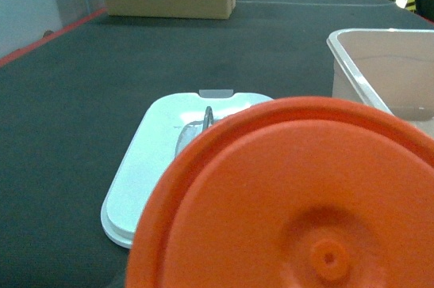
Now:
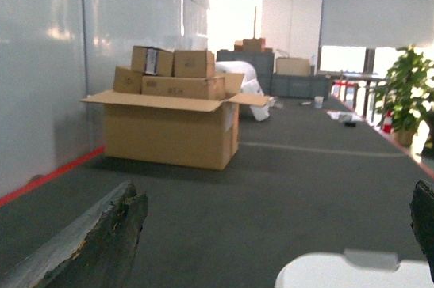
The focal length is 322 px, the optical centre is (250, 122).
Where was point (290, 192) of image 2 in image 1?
[296, 30]
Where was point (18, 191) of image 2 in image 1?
[37, 42]
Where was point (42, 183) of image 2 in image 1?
[56, 36]
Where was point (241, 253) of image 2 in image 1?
[267, 65]
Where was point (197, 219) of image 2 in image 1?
[219, 49]
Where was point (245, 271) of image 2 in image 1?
[274, 74]
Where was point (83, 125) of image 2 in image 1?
out of view
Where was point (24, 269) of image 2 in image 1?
on the gripper
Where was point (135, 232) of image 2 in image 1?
on the gripper
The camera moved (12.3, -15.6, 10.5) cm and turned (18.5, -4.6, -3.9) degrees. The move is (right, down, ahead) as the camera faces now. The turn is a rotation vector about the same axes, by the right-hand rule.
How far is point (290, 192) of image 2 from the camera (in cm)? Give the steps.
Match in image 1: (296, 30)
Lens distortion: small
With the camera's turn undone = (296, 30) rotated by (-18.5, 4.6, 3.9) degrees = (323, 140)
Shift in y = 140 − 192 = -52 px
Pixels from centre = 140 − 122 = 18 px
Depth = (focal length × move down − pixels from centre × move ahead) / shift = (322 × (-15.6) − 18 × 10.5) / (-52) = (-5023.2 − 189) / (-52) = -5212.2 / (-52) = 100.2 cm
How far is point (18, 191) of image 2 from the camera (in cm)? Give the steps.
Match in image 1: (37, 42)
Lens distortion: small
With the camera's turn undone = (37, 42) rotated by (-18.5, 4.6, 3.9) degrees = (80, 136)
Shift in x = 80 − 18 = 62 px
Pixels from centre = 80 − 250 = -170 px
Depth = (focal length × move right − pixels from centre × move ahead) / shift = (322 × 12.3 − (-170) × 10.5) / 62 = (3960.6 − (-1785)) / 62 = 5745.6 / 62 = 92.7 cm
